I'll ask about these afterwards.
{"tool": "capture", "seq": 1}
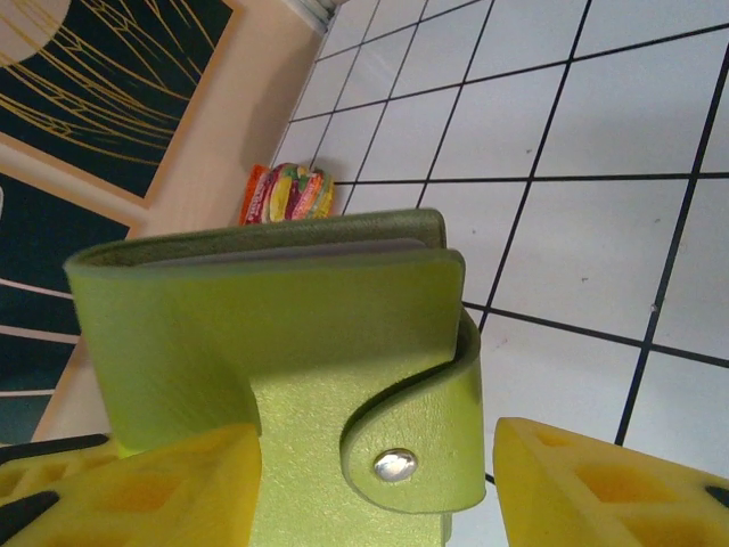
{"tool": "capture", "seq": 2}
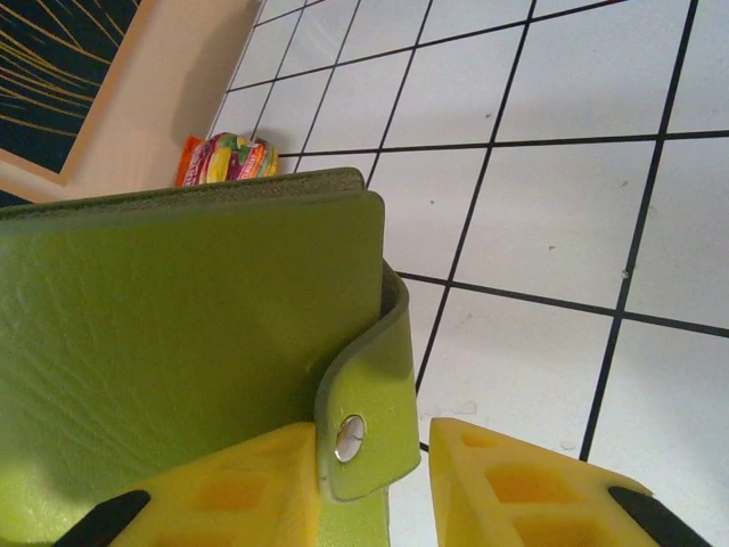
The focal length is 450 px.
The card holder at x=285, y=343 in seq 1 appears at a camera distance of 9.0 cm.
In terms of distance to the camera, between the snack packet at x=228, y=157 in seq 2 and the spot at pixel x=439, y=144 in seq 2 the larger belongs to the snack packet at x=228, y=157 in seq 2.
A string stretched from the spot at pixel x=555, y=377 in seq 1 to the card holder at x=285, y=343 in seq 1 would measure 21.9 cm.
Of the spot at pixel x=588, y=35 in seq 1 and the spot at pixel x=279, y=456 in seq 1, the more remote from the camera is the spot at pixel x=588, y=35 in seq 1.
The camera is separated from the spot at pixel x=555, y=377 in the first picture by 26.2 cm.
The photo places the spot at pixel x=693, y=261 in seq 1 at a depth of 23.4 cm.
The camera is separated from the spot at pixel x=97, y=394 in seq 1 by 60.0 cm.
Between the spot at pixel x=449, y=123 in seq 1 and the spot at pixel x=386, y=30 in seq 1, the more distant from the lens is the spot at pixel x=386, y=30 in seq 1.
